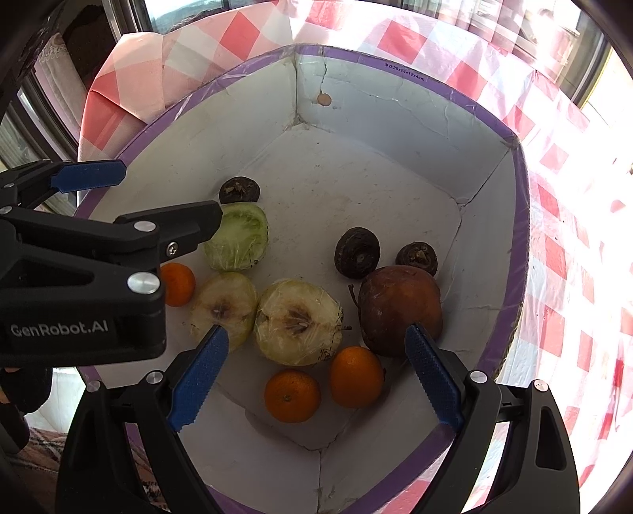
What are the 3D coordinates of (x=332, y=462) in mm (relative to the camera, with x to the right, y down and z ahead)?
(10, 140, 129)

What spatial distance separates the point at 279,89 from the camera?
0.715 feet

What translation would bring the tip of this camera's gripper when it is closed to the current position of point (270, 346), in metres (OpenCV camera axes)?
(-0.033, 0.020, 0.027)

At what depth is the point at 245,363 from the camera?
0.185 metres

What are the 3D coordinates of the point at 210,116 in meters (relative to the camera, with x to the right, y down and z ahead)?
(-0.098, -0.135, 0.178)

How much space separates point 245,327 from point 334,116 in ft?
0.821

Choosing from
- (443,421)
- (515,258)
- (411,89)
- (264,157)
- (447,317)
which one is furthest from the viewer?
(264,157)

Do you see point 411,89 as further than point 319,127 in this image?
No

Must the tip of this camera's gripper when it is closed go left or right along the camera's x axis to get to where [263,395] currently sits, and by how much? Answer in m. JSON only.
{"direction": "left", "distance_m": 0.041}

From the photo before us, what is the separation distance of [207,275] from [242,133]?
0.152 m

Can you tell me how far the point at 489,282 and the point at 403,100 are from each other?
0.614 feet

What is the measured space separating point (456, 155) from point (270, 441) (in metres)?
0.304

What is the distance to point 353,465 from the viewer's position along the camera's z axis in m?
0.107

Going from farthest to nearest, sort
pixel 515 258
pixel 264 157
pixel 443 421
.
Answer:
1. pixel 264 157
2. pixel 515 258
3. pixel 443 421

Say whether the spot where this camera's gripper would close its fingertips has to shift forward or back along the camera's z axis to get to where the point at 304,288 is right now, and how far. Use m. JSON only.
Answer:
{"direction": "forward", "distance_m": 0.045}

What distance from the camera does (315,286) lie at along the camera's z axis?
0.178 metres

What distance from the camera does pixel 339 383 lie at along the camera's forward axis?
0.495 ft

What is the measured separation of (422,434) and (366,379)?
0.068 m

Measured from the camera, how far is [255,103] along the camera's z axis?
20.9 cm

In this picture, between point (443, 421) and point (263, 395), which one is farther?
point (263, 395)

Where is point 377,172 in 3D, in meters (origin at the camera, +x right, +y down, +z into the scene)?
(0.067, -0.102, 0.254)

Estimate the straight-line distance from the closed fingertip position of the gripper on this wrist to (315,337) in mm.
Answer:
36

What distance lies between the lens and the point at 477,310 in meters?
0.119

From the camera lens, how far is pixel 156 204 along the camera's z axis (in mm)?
184

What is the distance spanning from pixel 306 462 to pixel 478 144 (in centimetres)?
30.3

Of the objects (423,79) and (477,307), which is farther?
(423,79)

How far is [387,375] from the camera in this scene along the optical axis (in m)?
0.163
